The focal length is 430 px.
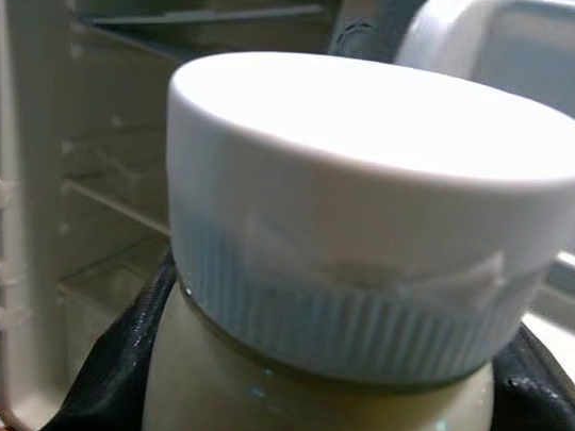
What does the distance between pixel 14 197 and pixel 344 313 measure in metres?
0.570

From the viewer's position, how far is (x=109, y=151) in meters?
0.605

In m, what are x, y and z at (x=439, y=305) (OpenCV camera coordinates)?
(0.023, 0.014, 0.064)

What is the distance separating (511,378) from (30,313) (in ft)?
2.214

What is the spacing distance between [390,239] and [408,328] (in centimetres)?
1.4

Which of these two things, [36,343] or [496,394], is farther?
[36,343]

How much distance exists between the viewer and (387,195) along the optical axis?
0.192ft

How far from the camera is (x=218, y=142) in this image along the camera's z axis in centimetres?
6.5

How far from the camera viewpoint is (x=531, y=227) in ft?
0.221

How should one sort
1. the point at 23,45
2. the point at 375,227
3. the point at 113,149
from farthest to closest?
the point at 113,149 → the point at 23,45 → the point at 375,227

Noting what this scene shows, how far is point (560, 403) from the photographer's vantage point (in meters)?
0.063

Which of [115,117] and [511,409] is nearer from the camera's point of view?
[511,409]

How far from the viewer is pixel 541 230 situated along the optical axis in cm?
7.0

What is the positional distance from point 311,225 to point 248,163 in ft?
0.043

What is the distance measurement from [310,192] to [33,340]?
2.313ft

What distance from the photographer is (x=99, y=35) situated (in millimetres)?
520

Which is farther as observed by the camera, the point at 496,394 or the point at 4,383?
the point at 4,383

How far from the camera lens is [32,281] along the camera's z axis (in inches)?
22.87

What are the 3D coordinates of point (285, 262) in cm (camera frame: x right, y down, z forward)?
(0.0, 0.7, 6.4)

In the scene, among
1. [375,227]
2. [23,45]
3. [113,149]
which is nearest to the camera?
[375,227]

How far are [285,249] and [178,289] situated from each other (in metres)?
0.022

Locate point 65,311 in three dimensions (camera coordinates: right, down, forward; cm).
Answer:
(-34.5, 14.9, 65.6)

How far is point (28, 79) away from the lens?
0.472 meters
